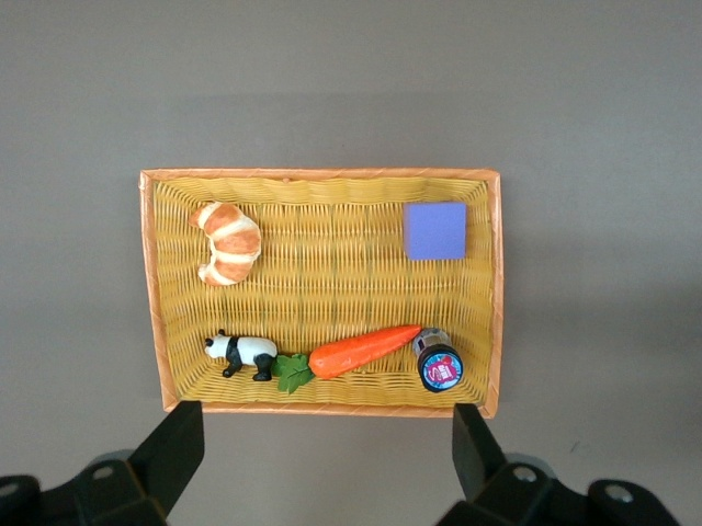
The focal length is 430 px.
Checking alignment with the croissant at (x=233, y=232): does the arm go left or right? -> Left
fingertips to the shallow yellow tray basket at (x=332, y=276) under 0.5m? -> Yes
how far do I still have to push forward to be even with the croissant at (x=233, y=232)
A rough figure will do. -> Approx. 32cm
